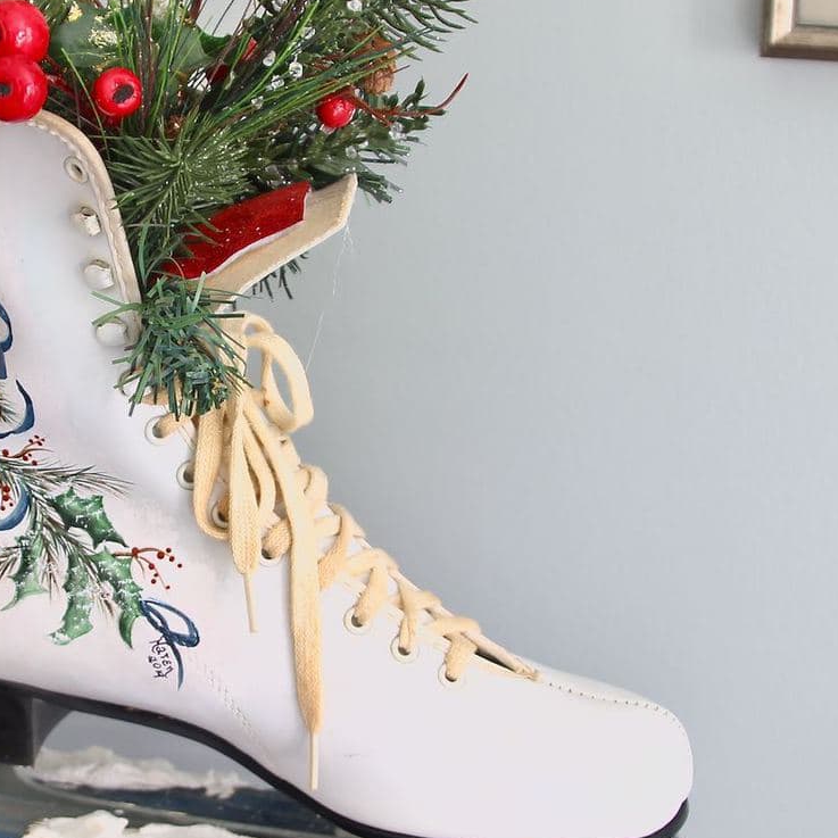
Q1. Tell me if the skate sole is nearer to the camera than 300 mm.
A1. no

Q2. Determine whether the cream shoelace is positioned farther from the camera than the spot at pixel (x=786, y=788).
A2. no

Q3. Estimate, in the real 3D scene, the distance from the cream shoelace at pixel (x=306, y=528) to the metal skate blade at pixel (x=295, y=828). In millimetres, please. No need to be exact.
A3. around 113 mm

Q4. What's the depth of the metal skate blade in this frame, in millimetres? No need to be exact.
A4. around 735 mm

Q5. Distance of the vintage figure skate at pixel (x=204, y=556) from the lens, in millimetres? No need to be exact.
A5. around 686 mm

